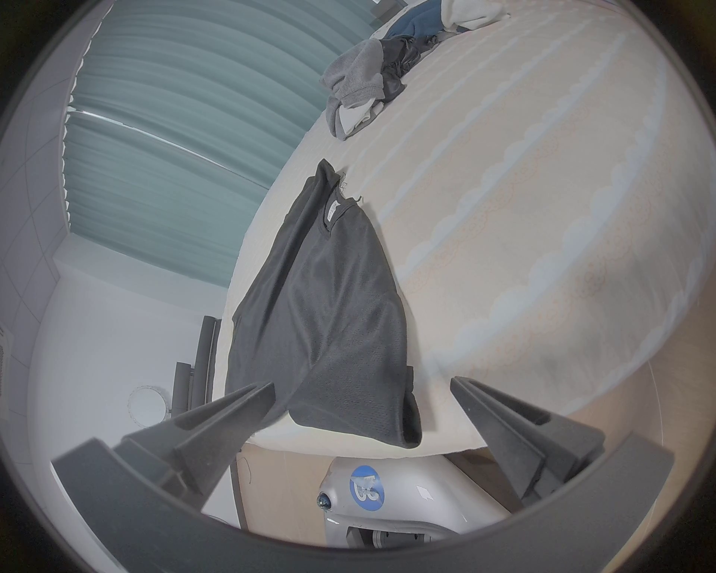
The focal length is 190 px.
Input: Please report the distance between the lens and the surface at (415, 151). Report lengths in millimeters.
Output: Maybe 191 millimeters.
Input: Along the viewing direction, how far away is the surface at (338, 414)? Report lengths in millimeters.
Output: Estimated at 134 millimeters.
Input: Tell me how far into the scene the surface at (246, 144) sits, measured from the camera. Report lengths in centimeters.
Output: Roughly 118.2 centimeters from the viewpoint.
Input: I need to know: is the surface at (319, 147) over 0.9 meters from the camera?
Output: no
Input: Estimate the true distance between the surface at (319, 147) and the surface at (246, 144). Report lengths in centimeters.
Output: Estimated: 118.3 centimeters.
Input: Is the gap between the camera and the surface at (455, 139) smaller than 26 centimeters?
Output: yes
